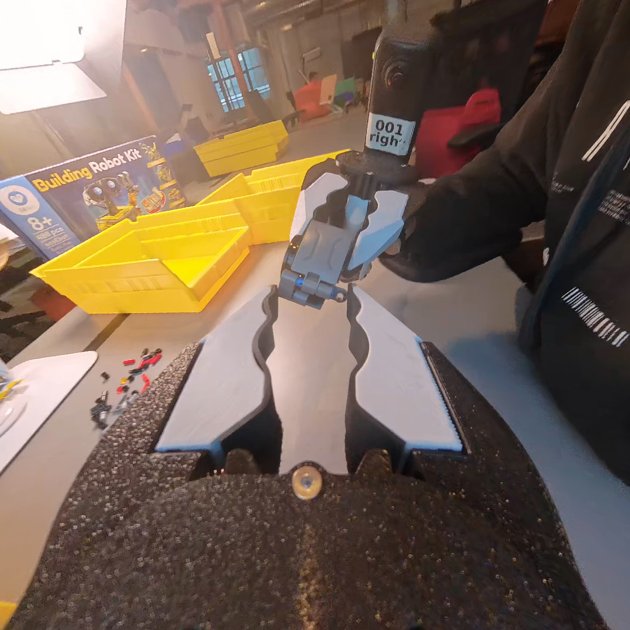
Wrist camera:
distance from camera to the point at (231, 5)? -> 398.7 cm
Which of the point at (544, 430) and the point at (178, 617) is at the front, depth-wise? -> The point at (178, 617)
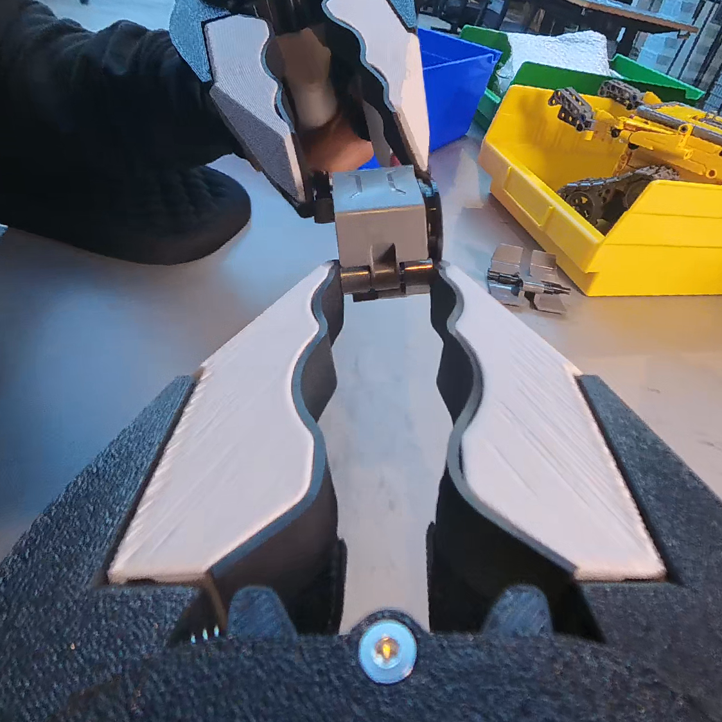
distance from camera to the point at (493, 154)? -> 46.7 cm
Which of the point at (11, 108) and the point at (419, 88) is at the front, depth-wise? -> The point at (419, 88)
